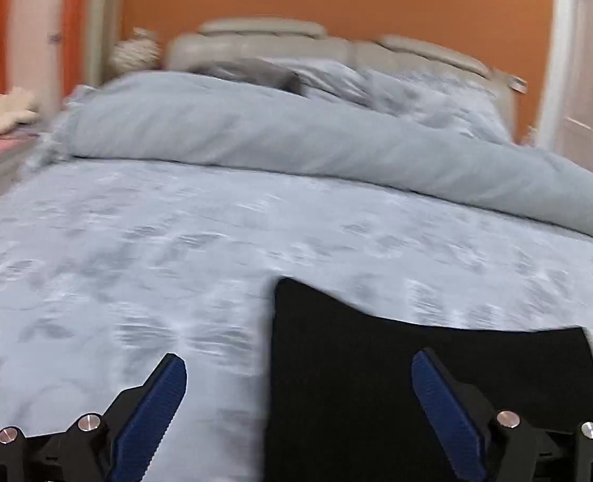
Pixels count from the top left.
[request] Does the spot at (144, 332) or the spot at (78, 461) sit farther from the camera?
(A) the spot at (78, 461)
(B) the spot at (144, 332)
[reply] (B) the spot at (144, 332)
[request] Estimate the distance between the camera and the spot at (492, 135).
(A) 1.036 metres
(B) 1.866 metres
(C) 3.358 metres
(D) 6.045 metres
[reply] (A) 1.036 metres
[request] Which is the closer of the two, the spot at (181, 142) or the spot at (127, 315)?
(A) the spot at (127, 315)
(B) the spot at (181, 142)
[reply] (A) the spot at (127, 315)
